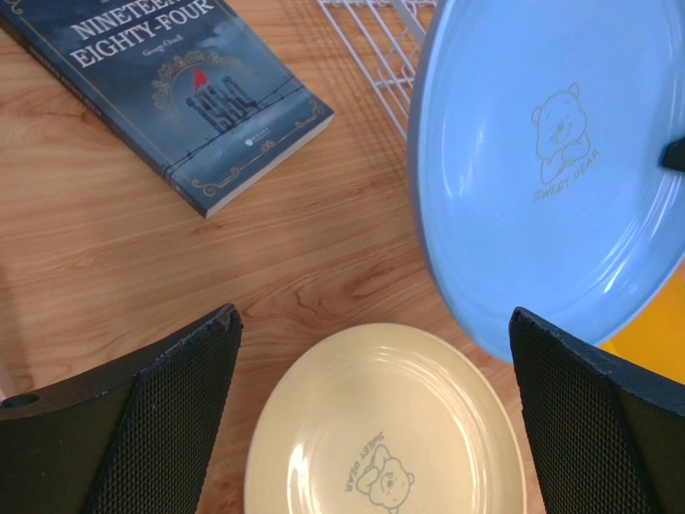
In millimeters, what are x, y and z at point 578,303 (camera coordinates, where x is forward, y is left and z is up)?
(234, -124, -24)

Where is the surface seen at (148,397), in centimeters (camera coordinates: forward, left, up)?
(9.2, 3.7, -2.7)

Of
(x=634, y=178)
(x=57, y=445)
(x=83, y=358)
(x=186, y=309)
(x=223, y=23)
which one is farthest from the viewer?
(x=223, y=23)

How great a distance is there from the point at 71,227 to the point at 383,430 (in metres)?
0.246

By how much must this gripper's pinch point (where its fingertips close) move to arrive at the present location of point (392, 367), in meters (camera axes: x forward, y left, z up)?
(0.183, -0.027, -0.059)

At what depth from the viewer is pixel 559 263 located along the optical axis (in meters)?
0.231

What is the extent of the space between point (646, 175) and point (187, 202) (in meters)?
0.297

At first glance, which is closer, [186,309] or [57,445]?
[57,445]

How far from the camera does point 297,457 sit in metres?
0.288

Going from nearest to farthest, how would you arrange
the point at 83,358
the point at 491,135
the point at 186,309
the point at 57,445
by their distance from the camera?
the point at 57,445 → the point at 491,135 → the point at 83,358 → the point at 186,309

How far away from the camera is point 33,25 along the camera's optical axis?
33.9cm

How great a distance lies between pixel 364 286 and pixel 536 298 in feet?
0.554

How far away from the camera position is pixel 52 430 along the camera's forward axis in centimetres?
6.6

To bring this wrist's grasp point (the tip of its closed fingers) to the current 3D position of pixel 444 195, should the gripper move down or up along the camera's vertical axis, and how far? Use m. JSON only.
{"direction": "up", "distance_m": 0.045}

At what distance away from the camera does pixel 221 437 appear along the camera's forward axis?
0.293 meters

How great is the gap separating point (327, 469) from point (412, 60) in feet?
1.388

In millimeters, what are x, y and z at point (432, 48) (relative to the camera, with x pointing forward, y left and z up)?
(146, -29, 66)

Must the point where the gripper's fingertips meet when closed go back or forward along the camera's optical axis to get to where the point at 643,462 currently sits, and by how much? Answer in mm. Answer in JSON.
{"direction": "back", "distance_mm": 78}

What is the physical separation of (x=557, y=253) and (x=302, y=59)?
1.055 feet

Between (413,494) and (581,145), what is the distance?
9.54 inches

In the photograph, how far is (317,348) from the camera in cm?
29.8

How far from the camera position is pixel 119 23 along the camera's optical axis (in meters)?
0.363

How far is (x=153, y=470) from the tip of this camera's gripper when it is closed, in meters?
0.076

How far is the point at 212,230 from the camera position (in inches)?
13.59

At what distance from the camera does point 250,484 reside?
0.866 ft

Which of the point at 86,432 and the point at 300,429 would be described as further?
the point at 300,429

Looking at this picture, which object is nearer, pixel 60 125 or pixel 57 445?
pixel 57 445
